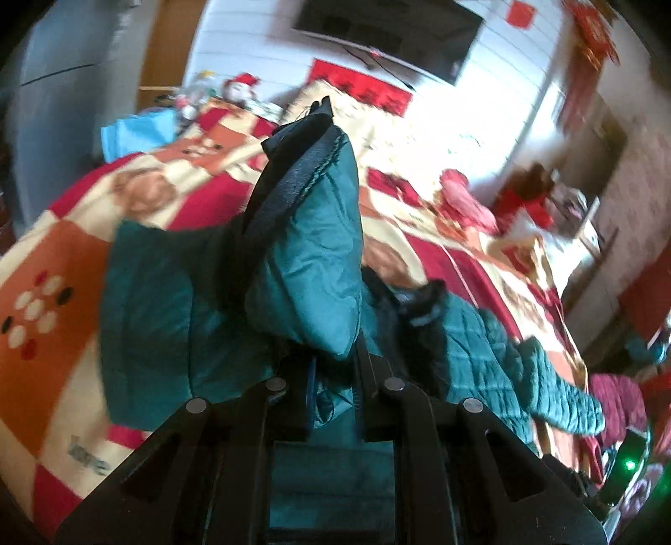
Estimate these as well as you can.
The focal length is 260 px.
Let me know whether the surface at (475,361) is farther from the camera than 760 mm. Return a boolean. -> false
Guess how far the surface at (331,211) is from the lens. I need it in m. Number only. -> 0.094
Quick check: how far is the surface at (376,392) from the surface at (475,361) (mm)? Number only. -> 353
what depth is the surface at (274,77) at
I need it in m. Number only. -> 0.916
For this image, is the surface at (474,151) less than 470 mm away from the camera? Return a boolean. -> false
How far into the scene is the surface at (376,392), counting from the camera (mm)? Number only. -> 76
